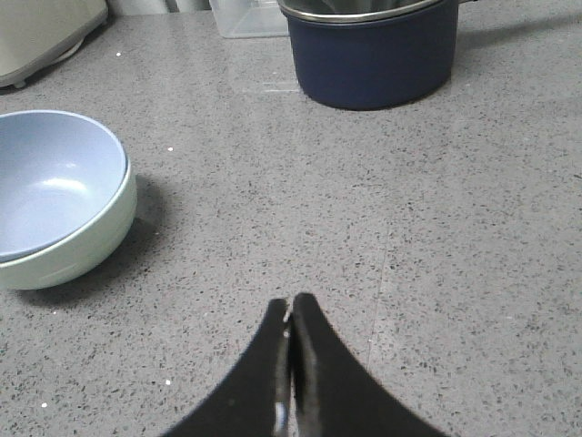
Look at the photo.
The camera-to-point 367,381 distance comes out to 0.075 metres.
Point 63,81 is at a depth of 0.565 metres.
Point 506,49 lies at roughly 0.467 metres from the camera.
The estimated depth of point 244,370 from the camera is 0.079 metres.
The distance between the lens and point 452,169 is 0.349 metres.
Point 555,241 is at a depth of 0.286 metres.
